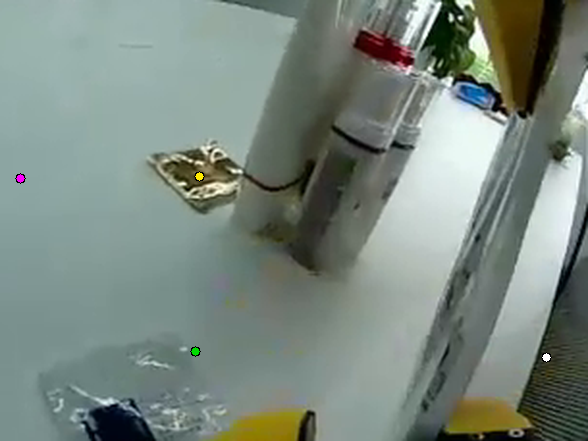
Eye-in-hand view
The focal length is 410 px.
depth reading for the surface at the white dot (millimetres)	241
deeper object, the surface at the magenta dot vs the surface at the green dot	surface at the magenta dot
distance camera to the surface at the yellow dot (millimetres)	274
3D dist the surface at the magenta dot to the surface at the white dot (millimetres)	371
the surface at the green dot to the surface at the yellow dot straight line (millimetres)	142
